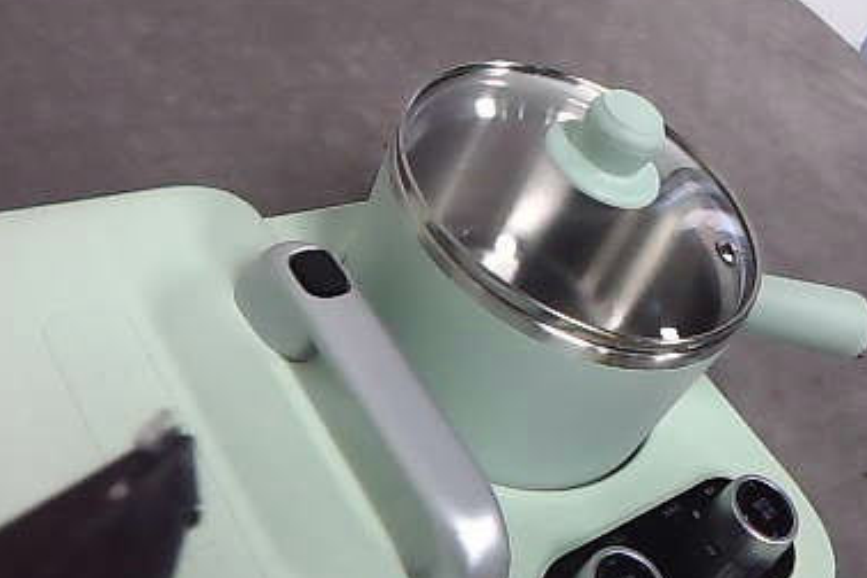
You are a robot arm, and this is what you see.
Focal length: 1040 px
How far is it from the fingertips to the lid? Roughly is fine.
Close to 272 mm.

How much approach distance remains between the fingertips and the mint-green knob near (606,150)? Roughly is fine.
Roughly 264 mm.

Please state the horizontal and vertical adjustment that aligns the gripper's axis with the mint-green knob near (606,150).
It's 22 mm to the right and 44 mm down in the gripper's frame.

